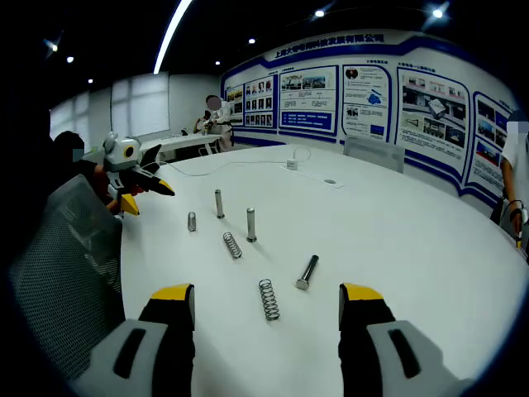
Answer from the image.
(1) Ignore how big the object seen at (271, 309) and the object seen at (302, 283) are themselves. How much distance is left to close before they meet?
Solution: 30 mm
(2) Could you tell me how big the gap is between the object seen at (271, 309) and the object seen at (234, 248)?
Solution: 54 mm
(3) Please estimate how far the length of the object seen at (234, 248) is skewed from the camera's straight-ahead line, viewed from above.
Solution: 30 deg
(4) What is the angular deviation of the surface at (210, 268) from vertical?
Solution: 90 deg
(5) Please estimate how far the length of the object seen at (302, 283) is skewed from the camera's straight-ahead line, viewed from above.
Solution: 27 deg
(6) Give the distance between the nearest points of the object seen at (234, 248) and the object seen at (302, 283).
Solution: 90 mm
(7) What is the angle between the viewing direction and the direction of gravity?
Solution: 65 deg
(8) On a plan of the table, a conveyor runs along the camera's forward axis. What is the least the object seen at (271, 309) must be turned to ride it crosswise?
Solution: 79 deg
